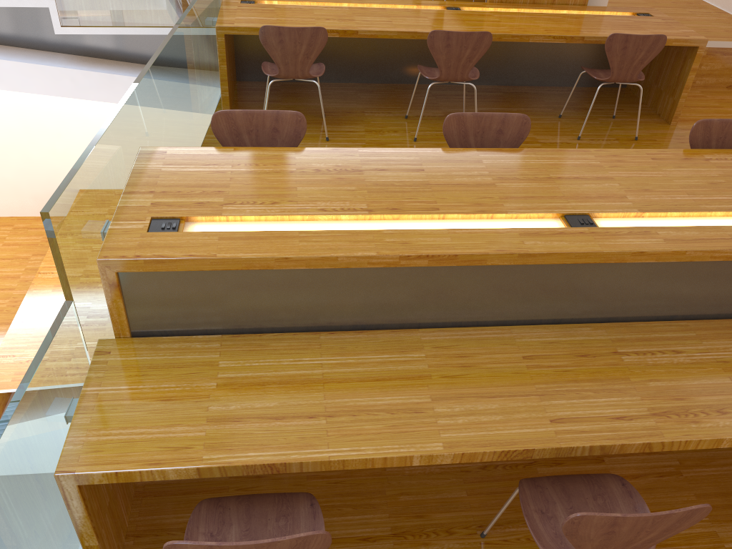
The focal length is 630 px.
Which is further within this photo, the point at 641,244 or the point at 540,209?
the point at 540,209

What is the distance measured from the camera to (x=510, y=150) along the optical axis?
2645mm

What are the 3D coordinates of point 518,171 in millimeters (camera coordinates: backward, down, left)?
(-2499, -407, -602)

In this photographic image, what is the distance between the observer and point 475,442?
5.95 ft

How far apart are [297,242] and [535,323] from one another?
900 mm

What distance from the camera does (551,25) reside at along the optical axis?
4223mm

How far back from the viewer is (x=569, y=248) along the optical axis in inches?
81.8

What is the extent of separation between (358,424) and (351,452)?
101mm

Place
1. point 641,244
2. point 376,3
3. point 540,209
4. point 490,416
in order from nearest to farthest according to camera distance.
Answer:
point 490,416 < point 641,244 < point 540,209 < point 376,3

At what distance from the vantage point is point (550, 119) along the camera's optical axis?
450 centimetres

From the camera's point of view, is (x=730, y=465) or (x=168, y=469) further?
(x=730, y=465)

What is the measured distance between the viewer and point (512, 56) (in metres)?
4.85

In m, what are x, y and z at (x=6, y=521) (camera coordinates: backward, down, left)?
(-1.58, 0.61, 0.90)

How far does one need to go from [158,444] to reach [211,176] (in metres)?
1.01

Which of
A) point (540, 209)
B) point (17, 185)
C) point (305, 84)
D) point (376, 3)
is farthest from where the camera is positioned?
point (17, 185)

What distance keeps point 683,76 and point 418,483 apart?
3542 millimetres

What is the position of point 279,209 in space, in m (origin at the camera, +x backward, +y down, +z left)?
(-2.17, -0.22, 0.30)

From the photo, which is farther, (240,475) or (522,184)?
(522,184)

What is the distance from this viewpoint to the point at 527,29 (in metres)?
4.11

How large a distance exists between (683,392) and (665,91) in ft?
10.8

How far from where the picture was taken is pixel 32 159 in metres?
8.79

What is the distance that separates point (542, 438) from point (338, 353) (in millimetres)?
681

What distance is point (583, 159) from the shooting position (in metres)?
2.61
